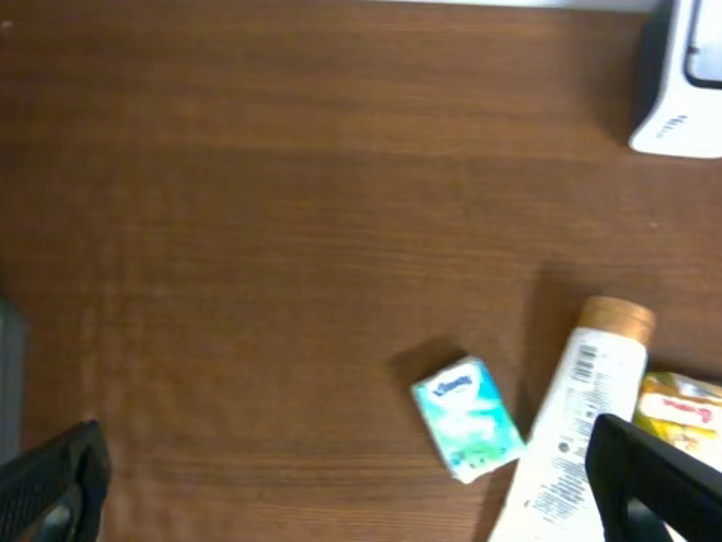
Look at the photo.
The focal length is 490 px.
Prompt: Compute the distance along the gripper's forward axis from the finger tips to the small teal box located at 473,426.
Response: 18.8 centimetres

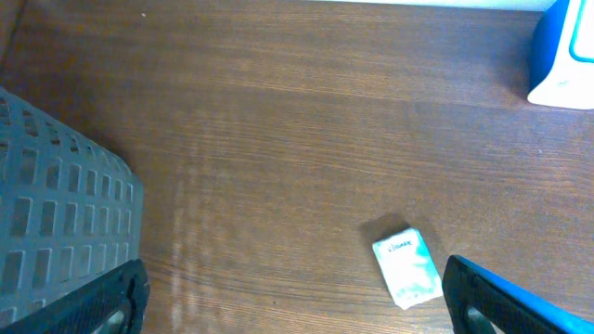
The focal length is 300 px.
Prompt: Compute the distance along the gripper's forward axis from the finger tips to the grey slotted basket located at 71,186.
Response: 15.4 centimetres

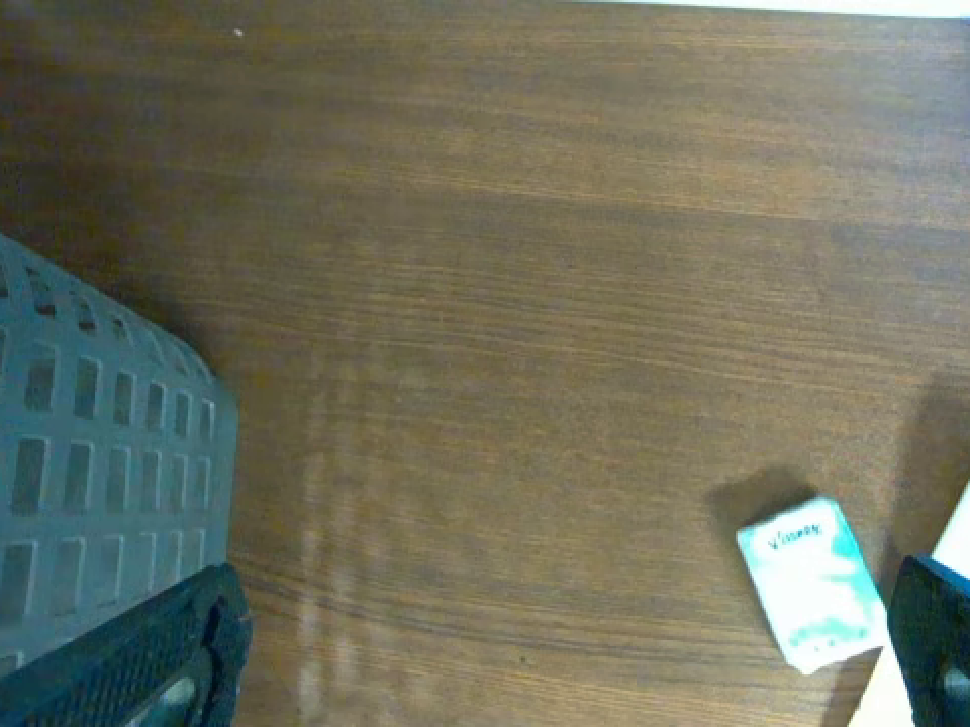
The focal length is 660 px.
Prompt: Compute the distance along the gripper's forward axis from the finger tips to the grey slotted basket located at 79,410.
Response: 15.3 centimetres

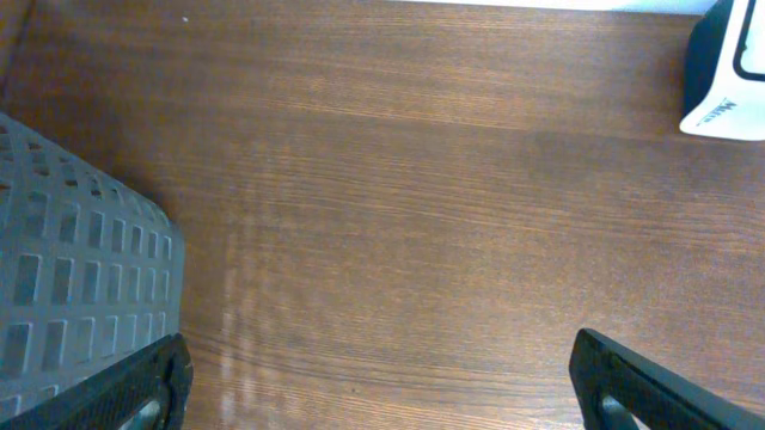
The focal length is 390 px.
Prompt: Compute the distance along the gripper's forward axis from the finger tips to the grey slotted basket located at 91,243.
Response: 15.3 centimetres

